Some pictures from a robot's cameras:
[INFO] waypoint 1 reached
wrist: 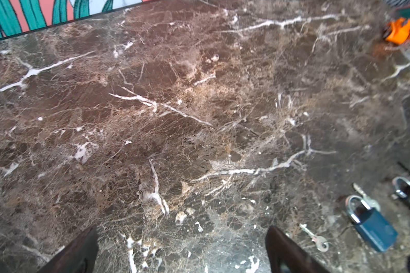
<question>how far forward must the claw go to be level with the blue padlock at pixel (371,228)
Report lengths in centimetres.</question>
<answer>Something like 8.3 centimetres.</answer>
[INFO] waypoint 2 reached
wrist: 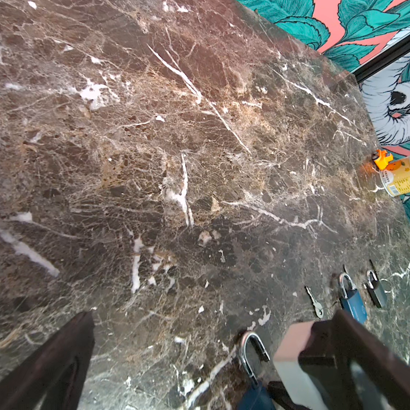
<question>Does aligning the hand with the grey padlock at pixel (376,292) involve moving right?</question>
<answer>Yes</answer>
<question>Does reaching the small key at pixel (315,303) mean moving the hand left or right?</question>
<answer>Right, that's it.</answer>
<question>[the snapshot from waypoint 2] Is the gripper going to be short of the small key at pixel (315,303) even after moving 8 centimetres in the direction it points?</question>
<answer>Yes</answer>
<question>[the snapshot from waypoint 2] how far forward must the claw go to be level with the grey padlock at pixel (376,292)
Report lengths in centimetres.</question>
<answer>20.6 centimetres from the fingertips.</answer>
